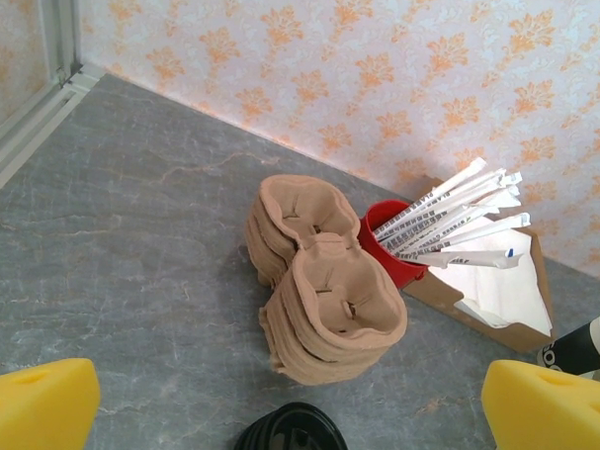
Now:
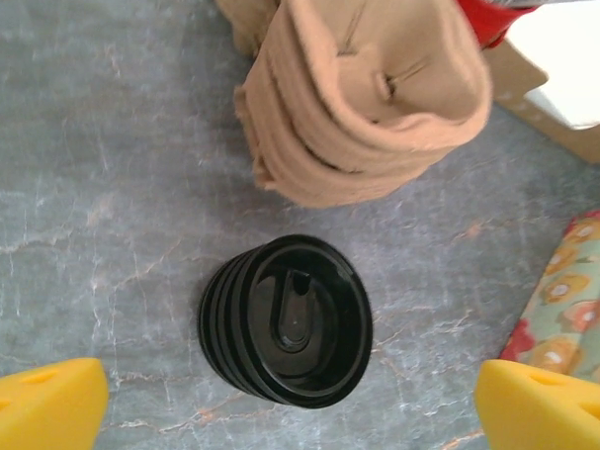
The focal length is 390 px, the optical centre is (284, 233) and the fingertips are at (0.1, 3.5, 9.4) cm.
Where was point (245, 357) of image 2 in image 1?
out of view
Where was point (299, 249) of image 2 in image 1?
[298, 412]
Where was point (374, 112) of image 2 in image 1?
[343, 324]
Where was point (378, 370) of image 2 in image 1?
out of view
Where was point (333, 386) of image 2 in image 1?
out of view
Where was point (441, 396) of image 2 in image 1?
out of view
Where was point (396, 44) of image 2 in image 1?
[353, 285]
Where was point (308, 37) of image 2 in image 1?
[303, 291]
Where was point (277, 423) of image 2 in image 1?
out of view
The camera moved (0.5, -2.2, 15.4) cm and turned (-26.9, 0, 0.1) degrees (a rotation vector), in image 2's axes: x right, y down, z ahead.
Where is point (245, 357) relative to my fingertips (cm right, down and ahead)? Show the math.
In image 1: out of view, so can't triangulate
Depth ≈ 18.1 cm
Right of the camera = (x - centre x) * depth / focal length = (245 - 284) * 18.1 / 390 = -1.8 cm
Down from the camera = (y - centre y) * depth / focal length = (357 - 233) * 18.1 / 390 = 5.8 cm
From the fingertips = (right, down, depth) - fingertips = (-1.8, 5.8, 18.1) - (0.1, 3.5, 9.4) = (-1.9, 2.3, 8.7) cm
Is that point where the fingertips would close? no
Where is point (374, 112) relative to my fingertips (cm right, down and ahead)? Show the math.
In image 1: (343, 324)
Lens distortion: small
Corrected for the turn = (343, 324) rotated by (26.9, 0, -0.1) degrees = (343, 137)
Parallax in x = 343 - 374 = -31 px
Pixels from centre = 343 - 284 = 59 px
Depth = (focal length * move right - pixels from centre * move ahead) / parallax = (390 * 0.5 - 59 * 15.4) / (-31) = (195 - 908.6) / (-31) = -713.6 / (-31) = 23.0 cm
Right of the camera = (x - centre x) * depth / focal length = (374 - 284) * 23.0 / 390 = 5.3 cm
Down from the camera = (y - centre y) * depth / focal length = (112 - 233) * 23.0 / 390 = -7.1 cm
From the fingertips = (right, down, depth) - fingertips = (5.3, -7.1, 23.0) - (0.1, 3.5, 9.4) = (5.2, -10.6, 13.6) cm
Is that point where the fingertips would close? no
